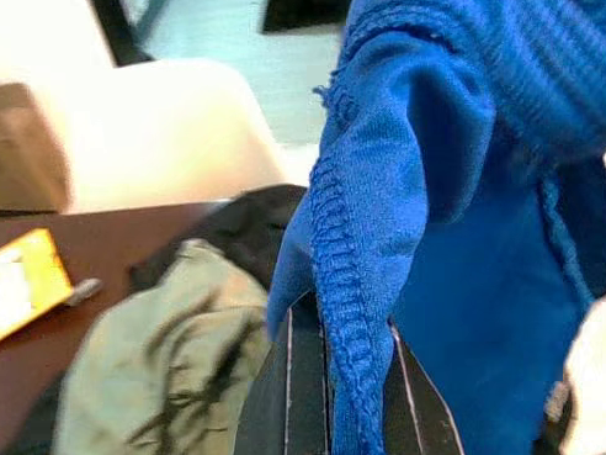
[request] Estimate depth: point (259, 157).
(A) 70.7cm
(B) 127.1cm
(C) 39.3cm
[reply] A
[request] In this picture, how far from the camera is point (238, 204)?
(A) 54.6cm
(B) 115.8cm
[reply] A
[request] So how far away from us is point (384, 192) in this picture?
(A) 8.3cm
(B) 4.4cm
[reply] A
